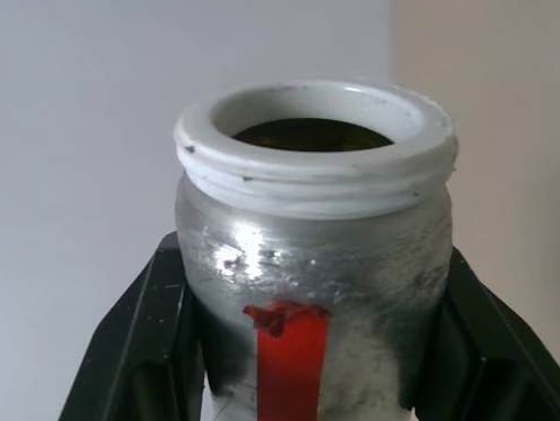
Need depth of the surface at x=398, y=124 from the camera. Roughly is fine.

It's roughly 3 inches from the lens.

What's the depth to the surface at x=305, y=89? Roughly is fine.

Looks like 3 inches.

Depth of the jar at pixel x=313, y=276 from the viewer? Roughly is fine.

Estimated at 2 inches.

